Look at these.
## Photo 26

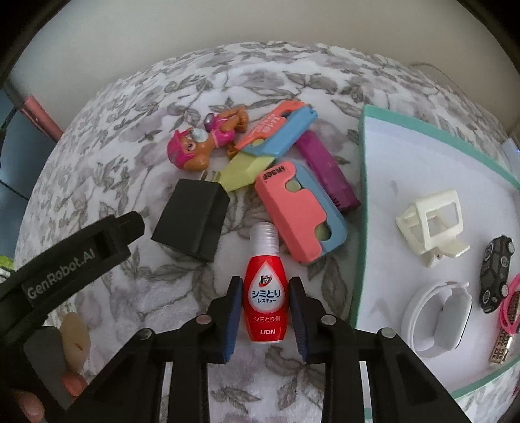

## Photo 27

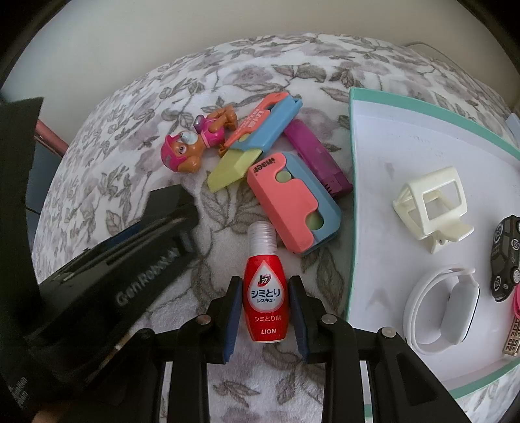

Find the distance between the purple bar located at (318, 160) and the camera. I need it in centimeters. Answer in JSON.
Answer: {"value_cm": 14.0}
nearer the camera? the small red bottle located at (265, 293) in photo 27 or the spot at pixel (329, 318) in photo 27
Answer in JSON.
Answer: {"value": "spot at pixel (329, 318) in photo 27"}
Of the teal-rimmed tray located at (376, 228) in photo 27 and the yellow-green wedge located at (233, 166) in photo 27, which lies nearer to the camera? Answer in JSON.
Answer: {"value": "teal-rimmed tray"}
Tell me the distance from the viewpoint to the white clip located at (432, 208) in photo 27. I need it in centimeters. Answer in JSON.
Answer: {"value_cm": 11.1}
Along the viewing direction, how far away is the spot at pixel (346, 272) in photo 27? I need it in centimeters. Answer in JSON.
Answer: {"value_cm": 12.1}
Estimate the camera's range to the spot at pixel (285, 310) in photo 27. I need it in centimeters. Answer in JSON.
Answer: {"value_cm": 11.0}
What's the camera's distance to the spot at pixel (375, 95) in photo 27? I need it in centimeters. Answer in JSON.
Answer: {"value_cm": 12.3}
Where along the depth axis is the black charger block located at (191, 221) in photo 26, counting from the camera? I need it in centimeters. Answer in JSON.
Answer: {"value_cm": 12.3}
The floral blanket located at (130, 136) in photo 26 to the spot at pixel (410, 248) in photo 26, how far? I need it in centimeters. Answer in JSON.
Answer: {"value_cm": 33.0}
